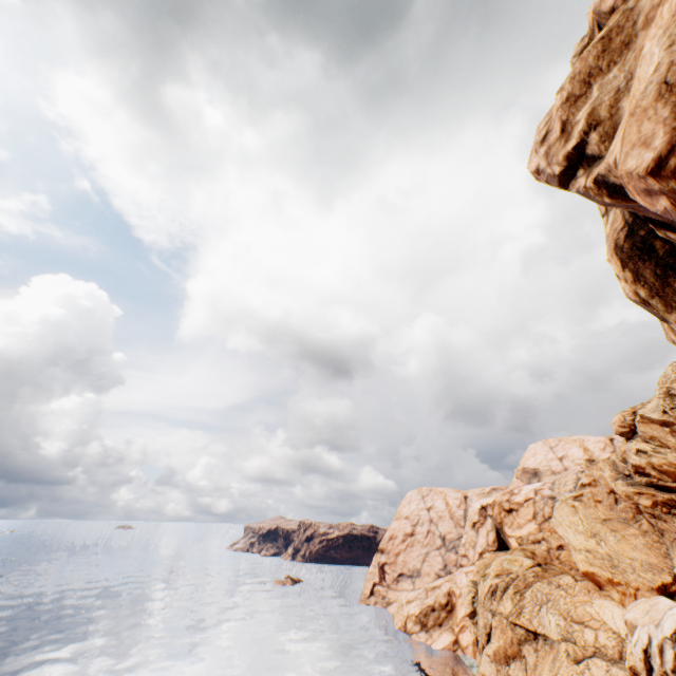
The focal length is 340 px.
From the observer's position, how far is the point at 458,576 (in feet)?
221

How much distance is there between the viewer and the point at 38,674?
45094mm

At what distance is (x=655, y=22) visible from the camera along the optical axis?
175 inches

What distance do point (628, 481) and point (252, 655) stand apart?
193ft

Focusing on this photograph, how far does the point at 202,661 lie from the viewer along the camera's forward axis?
50.2 metres

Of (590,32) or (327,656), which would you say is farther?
(327,656)

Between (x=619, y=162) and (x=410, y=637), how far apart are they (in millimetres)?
82366

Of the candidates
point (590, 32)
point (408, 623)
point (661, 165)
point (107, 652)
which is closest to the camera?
point (661, 165)

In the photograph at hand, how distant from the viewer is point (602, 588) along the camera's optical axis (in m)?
42.8

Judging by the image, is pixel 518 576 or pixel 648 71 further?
pixel 518 576

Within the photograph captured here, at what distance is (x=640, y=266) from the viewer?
8.16m

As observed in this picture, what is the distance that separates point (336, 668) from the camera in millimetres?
49656

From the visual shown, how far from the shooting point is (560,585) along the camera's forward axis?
45.8m

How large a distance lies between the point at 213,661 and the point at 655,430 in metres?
65.6

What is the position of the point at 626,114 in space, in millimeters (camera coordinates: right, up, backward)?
(4327, 3346, -5062)

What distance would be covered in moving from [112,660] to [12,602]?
48.4 m

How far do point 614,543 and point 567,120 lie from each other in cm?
5378

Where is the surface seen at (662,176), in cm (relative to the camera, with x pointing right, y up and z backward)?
(381, 189, -397)

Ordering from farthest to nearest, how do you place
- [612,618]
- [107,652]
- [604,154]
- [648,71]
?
[107,652]
[612,618]
[604,154]
[648,71]

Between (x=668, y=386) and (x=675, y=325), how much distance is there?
95.0 ft

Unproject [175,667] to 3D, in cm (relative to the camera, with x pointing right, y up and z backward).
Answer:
(-2319, -4706, -4834)

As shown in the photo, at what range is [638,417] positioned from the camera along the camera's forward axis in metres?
34.6

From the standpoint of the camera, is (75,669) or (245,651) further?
(245,651)
